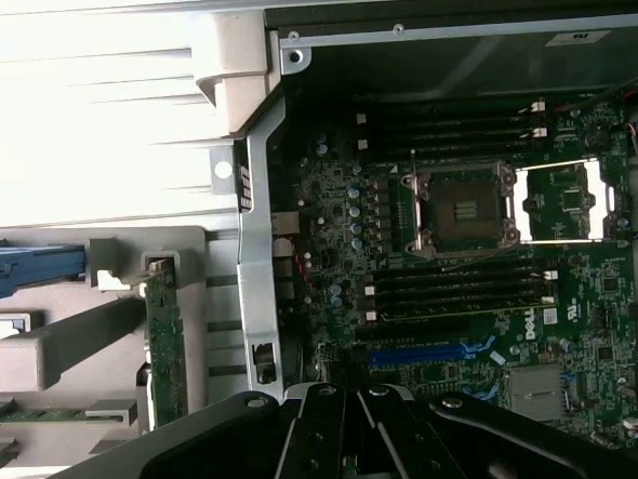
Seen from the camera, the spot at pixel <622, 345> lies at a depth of 358 mm.
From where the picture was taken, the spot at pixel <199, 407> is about 368 mm away.
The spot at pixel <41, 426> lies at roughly 367 mm from the camera.
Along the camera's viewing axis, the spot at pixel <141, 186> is 367 mm out.
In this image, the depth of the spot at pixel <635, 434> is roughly 360 mm.
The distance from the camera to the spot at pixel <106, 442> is 362 mm.
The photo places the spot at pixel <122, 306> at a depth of 348 mm.
